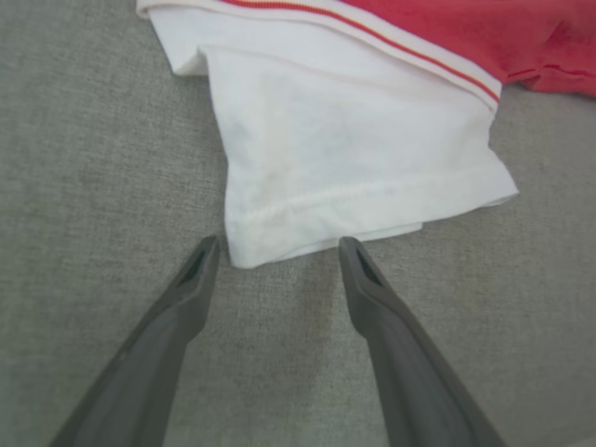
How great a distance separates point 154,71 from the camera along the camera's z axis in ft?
0.298

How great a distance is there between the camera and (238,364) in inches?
3.78

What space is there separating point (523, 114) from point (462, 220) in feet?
0.256

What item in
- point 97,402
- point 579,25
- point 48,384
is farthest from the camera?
point 579,25

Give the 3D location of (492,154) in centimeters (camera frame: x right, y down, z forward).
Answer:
(8.5, -3.0, 13.8)

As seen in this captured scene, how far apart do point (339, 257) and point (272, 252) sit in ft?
0.074

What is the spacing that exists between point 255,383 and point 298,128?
0.274 ft

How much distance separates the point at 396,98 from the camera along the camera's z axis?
0.377 feet

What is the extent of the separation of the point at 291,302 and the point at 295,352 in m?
0.017

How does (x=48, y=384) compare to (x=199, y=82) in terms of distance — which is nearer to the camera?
(x=48, y=384)

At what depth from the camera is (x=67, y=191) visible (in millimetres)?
78

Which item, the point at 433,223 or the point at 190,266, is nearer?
the point at 190,266

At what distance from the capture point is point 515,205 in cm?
15.0

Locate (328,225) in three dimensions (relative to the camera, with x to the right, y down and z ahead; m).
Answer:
(0.010, 0.001, 0.103)

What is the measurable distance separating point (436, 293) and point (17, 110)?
0.506 feet

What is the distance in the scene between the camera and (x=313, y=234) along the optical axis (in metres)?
0.103

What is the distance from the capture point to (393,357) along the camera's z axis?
0.070m

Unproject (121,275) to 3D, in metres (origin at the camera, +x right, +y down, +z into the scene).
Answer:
(-0.049, 0.015, 0.082)

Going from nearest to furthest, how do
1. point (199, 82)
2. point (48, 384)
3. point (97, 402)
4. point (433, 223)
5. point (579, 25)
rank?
point (97, 402)
point (48, 384)
point (199, 82)
point (433, 223)
point (579, 25)

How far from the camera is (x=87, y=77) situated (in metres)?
0.083

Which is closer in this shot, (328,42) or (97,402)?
(97,402)

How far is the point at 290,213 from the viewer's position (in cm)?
9.8

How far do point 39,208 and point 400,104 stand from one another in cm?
12.1
